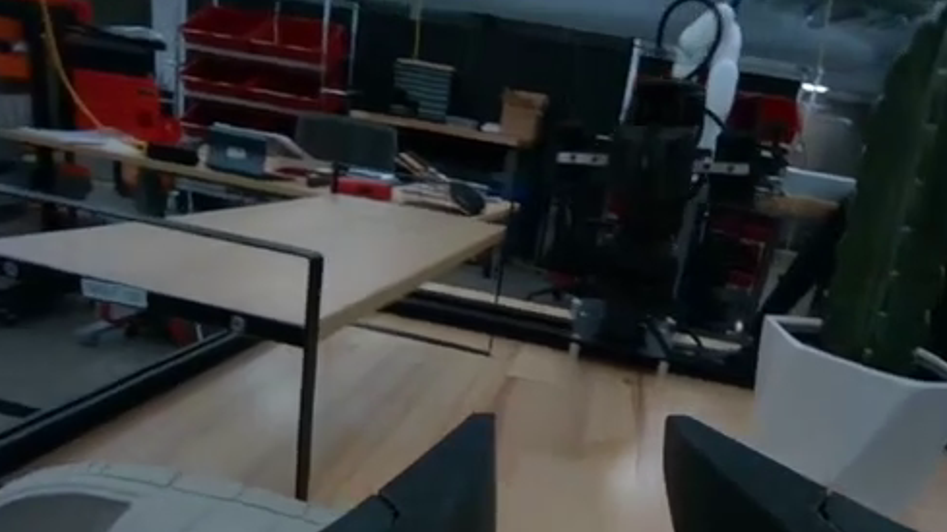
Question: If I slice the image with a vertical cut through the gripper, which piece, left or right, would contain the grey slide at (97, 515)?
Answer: left

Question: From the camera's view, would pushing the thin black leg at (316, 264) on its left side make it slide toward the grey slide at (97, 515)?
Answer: no

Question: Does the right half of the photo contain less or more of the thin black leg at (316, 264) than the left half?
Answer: less

